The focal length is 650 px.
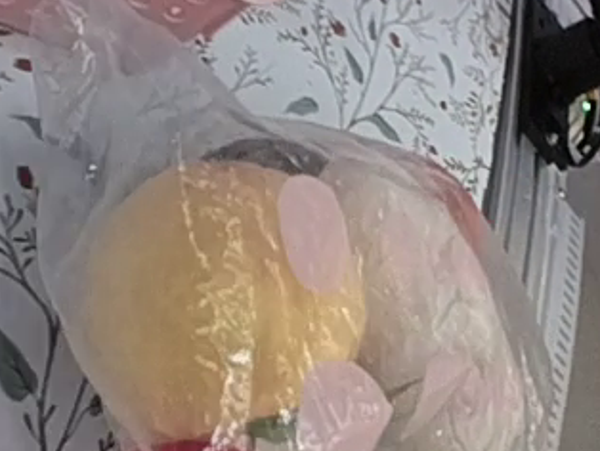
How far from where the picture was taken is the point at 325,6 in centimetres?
38.7

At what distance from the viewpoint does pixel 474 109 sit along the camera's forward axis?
475mm

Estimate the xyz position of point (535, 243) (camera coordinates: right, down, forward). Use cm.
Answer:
(18.3, 1.5, 48.6)

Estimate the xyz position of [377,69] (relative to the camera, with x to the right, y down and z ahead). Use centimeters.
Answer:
(5.0, -9.7, 40.3)

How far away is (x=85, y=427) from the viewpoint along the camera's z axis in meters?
0.226

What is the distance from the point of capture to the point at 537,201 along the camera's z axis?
504mm

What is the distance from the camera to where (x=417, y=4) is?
462 mm

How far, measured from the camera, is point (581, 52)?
52.7 cm

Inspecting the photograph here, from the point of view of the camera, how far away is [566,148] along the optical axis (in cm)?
54.7

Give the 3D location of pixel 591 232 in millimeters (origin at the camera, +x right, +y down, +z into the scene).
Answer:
(272, 9, 569)

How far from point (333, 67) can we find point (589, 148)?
329mm

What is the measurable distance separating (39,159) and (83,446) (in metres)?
0.113

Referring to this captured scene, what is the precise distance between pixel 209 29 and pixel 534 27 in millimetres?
447

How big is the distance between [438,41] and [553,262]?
19.5 cm

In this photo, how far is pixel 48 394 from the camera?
221 mm

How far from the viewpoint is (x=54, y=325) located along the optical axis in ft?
0.750

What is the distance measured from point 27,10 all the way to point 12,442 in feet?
0.539
